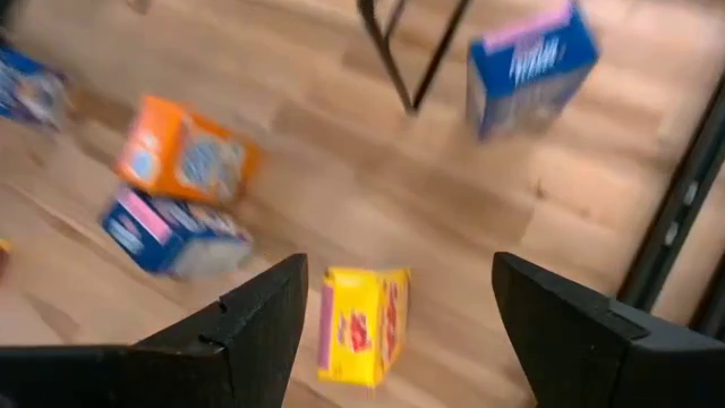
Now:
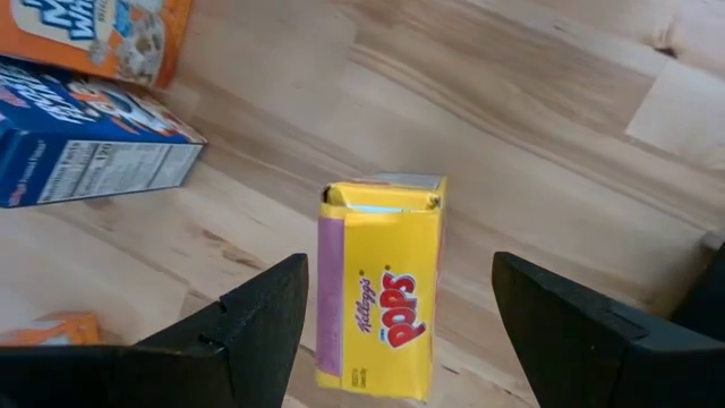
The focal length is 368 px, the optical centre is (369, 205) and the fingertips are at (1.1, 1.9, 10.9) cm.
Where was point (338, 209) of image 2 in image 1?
[331, 281]
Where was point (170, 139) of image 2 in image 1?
[239, 240]
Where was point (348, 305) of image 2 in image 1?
[333, 329]
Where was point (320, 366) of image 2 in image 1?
[318, 364]
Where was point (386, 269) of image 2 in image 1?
[353, 311]
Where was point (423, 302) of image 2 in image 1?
[371, 329]
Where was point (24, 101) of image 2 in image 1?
[175, 220]
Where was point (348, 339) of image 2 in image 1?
[333, 347]
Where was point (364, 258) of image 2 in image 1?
[342, 305]
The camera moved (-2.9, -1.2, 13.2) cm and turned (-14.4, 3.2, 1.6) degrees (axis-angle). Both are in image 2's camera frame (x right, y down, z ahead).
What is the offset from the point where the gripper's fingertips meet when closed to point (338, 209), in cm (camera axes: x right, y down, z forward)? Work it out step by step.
Match in image 1: (331, 281)
Lens distortion: small
With the camera's turn undone = (331, 281) rotated by (14.4, -3.2, -1.6) degrees = (312, 189)
Parallax in x = 312 - 338 = -26 px
Pixels from centre = 312 - 369 = -57 px
Depth = (focal length * move right - pixels from centre * move ahead) / parallax = (368 * (-2.9) - (-57) * 13.2) / (-26) = (-1067.2 - (-752.4)) / (-26) = -314.8 / (-26) = 12.1 cm
Right of the camera = (x - centre x) * depth / focal length = (338 - 369) * 12.1 / 368 = -1.0 cm
Down from the camera = (y - centre y) * depth / focal length = (209 - 205) * 12.1 / 368 = 0.1 cm
Offset = (right, down, depth) - fingertips = (-1.0, 0.1, 12.1) - (1.1, 1.9, 10.9) = (-2.1, -1.8, 1.2) cm
Is that point where the fingertips would close? no
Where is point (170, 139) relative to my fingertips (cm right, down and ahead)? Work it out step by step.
Match in image 1: (239, 240)
Lens distortion: small
With the camera's turn undone = (239, 240) rotated by (14.4, -3.2, -1.6) degrees = (214, 151)
Parallax in x = 214 - 170 = 44 px
Pixels from centre = 214 - 369 = -155 px
Depth = (focal length * move right - pixels from centre * move ahead) / parallax = (368 * (-2.9) - (-155) * 13.2) / 44 = (-1067.2 - (-2046)) / 44 = 978.8 / 44 = 22.2 cm
Right of the camera = (x - centre x) * depth / focal length = (170 - 369) * 22.2 / 368 = -12.0 cm
Down from the camera = (y - centre y) * depth / focal length = (139 - 205) * 22.2 / 368 = -4.0 cm
Offset = (right, down, depth) - fingertips = (-12.0, -4.0, 22.2) - (1.1, 1.9, 10.9) = (-13.1, -5.9, 11.3) cm
Is that point where the fingertips would close? no
